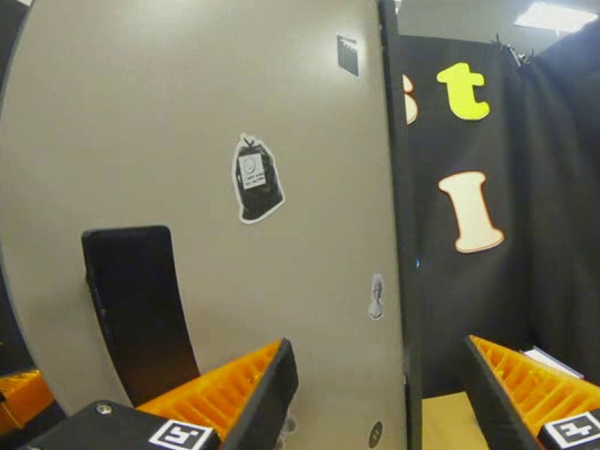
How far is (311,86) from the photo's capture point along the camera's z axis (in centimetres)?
22.7

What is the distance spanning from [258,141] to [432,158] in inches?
40.56

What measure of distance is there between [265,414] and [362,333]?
0.622 feet

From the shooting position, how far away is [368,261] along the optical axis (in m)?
0.30

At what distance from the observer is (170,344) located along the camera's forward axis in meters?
0.13

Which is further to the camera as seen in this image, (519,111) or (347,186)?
(519,111)

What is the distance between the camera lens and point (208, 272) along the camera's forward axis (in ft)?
0.49

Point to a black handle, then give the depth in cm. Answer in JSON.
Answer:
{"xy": [139, 309], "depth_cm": 11.7}

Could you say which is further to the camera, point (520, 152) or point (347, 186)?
point (520, 152)

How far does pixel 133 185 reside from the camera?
11.9 centimetres

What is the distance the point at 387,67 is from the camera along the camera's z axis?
354 mm

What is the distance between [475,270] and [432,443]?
60.4 cm

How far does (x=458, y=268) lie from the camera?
975 millimetres

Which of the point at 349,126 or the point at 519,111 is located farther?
the point at 519,111

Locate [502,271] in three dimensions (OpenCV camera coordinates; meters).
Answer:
(0.600, 0.177, 0.959)

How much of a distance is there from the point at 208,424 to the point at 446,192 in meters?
1.09

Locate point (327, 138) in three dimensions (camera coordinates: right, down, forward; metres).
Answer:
(0.019, -0.069, 0.247)

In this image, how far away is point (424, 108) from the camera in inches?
45.09
